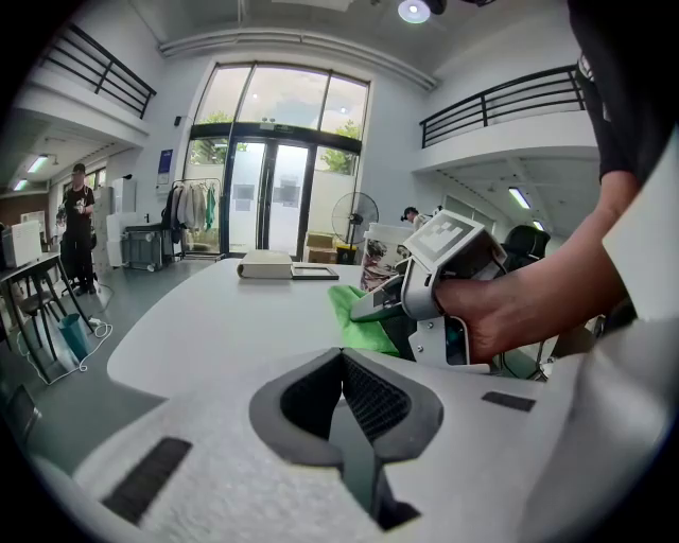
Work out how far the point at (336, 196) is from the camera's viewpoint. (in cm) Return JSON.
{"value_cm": 315.7}

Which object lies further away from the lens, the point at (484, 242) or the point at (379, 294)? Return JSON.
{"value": "point at (379, 294)"}

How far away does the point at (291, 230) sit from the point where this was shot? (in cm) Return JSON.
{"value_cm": 312.7}

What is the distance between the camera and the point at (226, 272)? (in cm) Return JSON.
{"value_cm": 45.3}

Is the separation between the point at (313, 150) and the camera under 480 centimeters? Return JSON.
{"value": true}

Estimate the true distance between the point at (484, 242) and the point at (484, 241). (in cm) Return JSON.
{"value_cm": 0.1}

